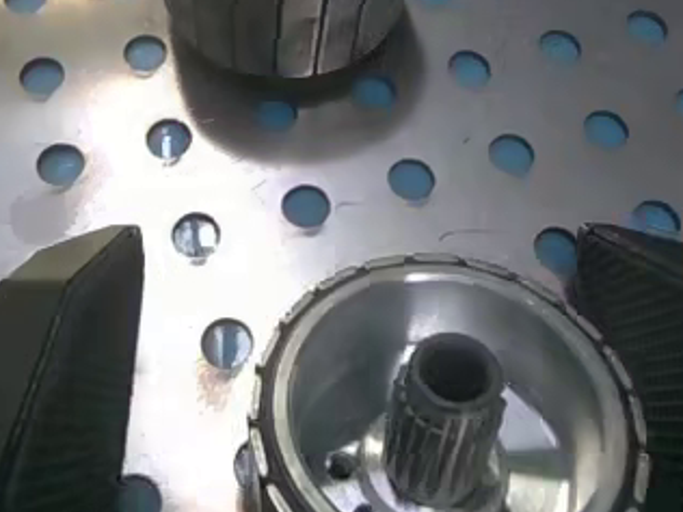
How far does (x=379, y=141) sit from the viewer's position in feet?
0.377

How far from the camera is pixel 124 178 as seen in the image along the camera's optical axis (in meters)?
0.110

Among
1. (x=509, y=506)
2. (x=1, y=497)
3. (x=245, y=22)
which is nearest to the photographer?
(x=1, y=497)

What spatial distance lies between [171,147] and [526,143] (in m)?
0.048

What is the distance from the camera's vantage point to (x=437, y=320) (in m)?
0.094

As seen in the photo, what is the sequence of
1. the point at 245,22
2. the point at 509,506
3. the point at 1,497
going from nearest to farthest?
the point at 1,497, the point at 509,506, the point at 245,22

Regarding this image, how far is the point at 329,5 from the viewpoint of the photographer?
104 millimetres

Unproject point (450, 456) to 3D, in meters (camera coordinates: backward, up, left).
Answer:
(-0.084, -0.019, -0.010)

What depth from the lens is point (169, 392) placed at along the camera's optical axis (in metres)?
0.100

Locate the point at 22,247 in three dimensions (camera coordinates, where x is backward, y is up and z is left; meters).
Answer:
(-0.104, 0.001, 0.040)

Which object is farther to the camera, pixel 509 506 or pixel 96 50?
pixel 96 50

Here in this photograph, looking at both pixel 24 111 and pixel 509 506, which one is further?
pixel 24 111

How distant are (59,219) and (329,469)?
0.047 m

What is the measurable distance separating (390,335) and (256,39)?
0.141 feet

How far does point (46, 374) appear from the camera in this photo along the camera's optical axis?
7.0cm

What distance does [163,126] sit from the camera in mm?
114

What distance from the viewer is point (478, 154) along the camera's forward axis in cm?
11.6

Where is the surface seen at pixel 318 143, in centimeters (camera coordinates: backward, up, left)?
(-11.4, 1.5, 0.3)

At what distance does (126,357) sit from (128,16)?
53 millimetres

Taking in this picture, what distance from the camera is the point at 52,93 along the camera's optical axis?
11.3 cm
